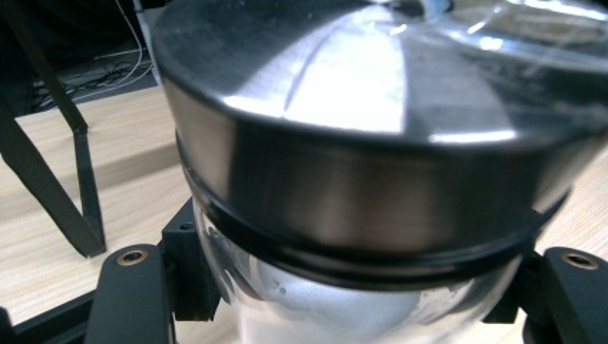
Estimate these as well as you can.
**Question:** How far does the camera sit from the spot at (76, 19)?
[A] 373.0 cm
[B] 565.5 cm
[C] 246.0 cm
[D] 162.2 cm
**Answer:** D

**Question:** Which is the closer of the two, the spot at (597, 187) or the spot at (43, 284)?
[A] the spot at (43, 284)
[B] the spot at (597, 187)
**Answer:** A

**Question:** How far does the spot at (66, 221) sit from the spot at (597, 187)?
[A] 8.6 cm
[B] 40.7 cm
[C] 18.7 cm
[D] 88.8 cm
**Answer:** B

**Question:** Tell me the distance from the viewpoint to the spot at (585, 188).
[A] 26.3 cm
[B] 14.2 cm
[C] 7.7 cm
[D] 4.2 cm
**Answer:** A

